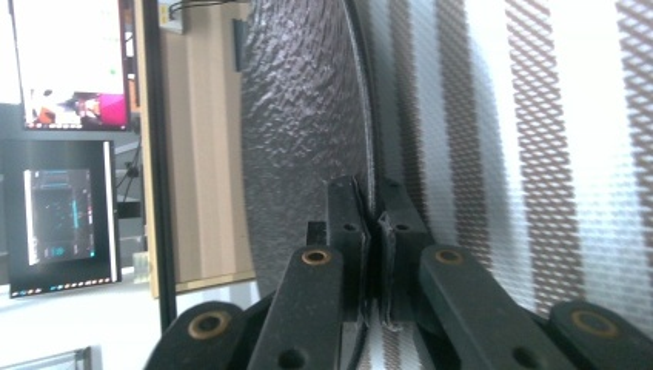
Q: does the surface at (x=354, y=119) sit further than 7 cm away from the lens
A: yep
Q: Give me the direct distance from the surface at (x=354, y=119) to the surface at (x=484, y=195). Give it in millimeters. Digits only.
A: 48
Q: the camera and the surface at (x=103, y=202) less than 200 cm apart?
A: yep
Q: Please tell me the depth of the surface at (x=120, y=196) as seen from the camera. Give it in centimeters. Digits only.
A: 148.0
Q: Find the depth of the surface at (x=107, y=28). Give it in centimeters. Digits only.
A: 134.1
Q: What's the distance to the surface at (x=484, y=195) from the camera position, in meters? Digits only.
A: 0.093
